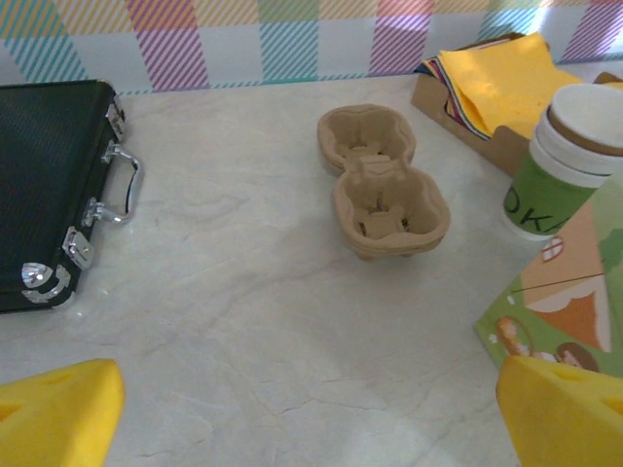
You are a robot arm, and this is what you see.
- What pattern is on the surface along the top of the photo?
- Colourful striped checks on white
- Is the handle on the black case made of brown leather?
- No, it's a silver-coloured metal handle
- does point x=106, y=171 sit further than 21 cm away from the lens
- Yes
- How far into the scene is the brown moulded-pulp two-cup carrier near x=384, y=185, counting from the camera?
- Roughly 40.3 cm
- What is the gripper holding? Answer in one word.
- Nothing
